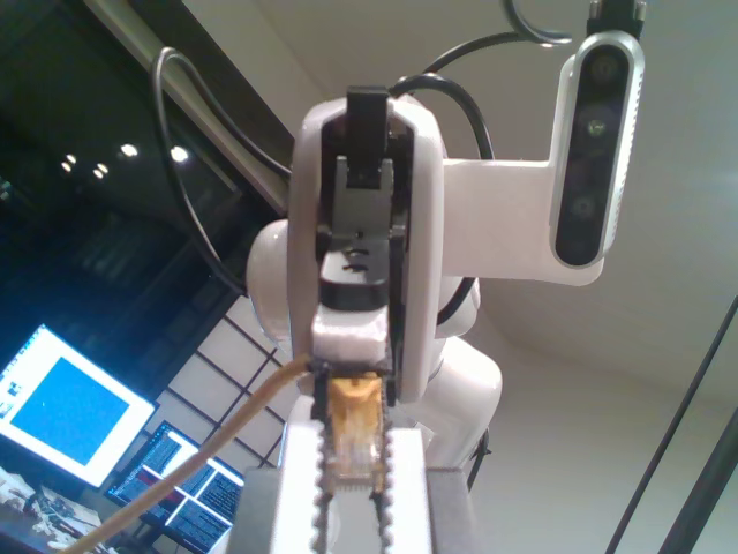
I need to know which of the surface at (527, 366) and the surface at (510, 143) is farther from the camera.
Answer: surface at (527, 366)
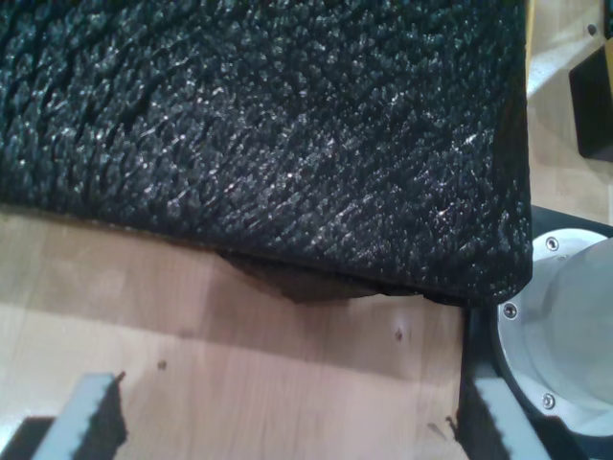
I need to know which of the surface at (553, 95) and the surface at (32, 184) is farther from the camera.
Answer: surface at (553, 95)
